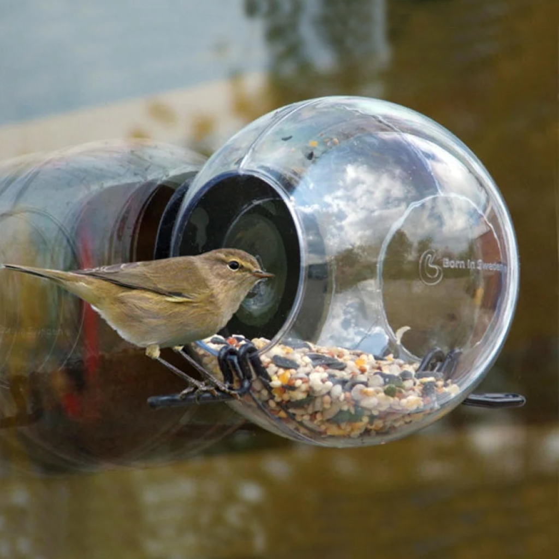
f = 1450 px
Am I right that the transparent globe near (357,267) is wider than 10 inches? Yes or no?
No.
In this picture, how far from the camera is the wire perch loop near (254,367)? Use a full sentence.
From where the picture was taken, the wire perch loop near (254,367) is about 24.2 inches away.
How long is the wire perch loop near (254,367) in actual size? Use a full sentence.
The object referred to as the wire perch loop near (254,367) is roughly 6.3 inches long.
